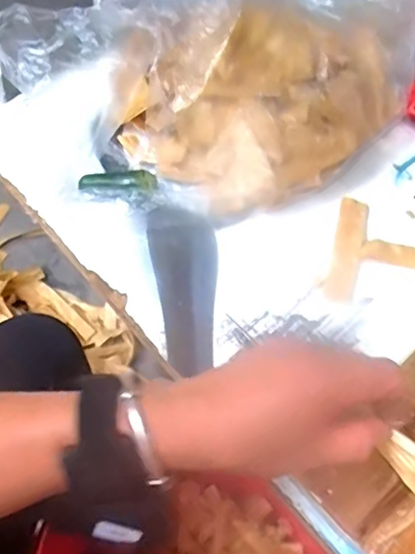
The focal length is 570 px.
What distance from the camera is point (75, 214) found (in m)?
0.450

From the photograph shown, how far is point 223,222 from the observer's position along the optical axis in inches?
18.54

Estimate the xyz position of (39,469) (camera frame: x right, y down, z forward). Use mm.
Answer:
(-80, 92, 273)

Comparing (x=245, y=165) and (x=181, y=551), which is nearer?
(x=245, y=165)

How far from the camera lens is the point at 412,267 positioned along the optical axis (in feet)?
1.524

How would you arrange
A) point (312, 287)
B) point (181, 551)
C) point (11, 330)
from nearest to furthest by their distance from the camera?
point (312, 287) → point (11, 330) → point (181, 551)

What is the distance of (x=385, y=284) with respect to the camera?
0.454 metres

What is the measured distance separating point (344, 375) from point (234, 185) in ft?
0.748

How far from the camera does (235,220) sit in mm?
472

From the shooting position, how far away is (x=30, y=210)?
1.533 ft

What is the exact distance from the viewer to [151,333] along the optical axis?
0.413m

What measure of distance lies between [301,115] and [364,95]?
76 millimetres

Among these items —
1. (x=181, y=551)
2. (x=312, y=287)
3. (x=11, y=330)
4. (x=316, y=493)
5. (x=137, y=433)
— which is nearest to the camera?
(x=137, y=433)

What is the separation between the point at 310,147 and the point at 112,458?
31.5 centimetres

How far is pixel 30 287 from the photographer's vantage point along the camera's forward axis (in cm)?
96.9

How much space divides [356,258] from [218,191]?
0.125m

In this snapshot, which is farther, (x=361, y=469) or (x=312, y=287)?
(x=312, y=287)

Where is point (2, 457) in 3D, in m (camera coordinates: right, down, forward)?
(-0.096, 0.084, 0.267)

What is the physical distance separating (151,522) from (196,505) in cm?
6.5

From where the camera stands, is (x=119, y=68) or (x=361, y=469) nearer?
(x=361, y=469)

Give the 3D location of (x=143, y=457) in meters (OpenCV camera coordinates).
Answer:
(-0.031, 0.087, 0.277)

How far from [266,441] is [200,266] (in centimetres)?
18.8

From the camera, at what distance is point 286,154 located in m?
0.476
